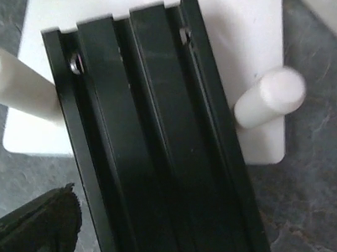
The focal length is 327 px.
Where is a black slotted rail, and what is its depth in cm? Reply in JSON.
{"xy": [159, 166], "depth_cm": 11.6}
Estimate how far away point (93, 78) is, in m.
0.116
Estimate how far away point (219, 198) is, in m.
0.117
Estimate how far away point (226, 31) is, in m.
0.155
